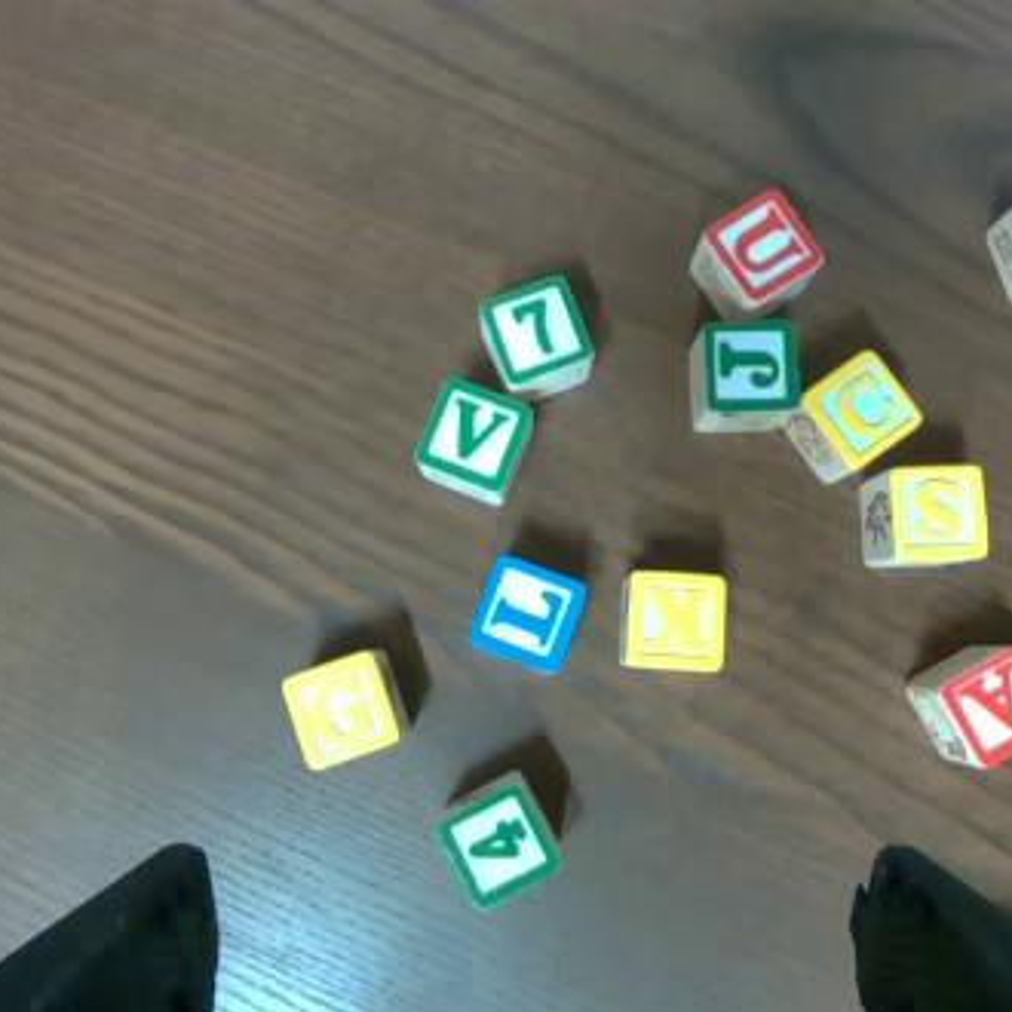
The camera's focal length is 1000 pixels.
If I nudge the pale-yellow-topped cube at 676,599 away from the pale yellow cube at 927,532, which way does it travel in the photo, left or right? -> left
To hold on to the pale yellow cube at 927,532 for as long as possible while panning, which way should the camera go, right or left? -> right
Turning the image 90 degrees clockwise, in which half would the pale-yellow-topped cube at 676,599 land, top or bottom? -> bottom
